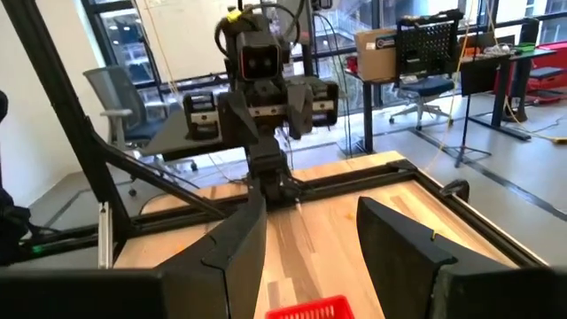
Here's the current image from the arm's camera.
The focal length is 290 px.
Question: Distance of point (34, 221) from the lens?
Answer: Estimated at 8.3 feet.

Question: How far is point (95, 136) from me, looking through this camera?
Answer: It's roughly 1.9 feet from the lens.

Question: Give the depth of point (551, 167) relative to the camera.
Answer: It's roughly 7.3 feet from the lens.

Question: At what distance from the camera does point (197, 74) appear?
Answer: Somewhere near 9.9 feet.

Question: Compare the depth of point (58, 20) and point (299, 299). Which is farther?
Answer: The more distant is point (58, 20).

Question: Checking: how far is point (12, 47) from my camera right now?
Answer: It's about 8.8 feet away.

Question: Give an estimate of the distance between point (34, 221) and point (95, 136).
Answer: Around 9.0 feet, point to point.

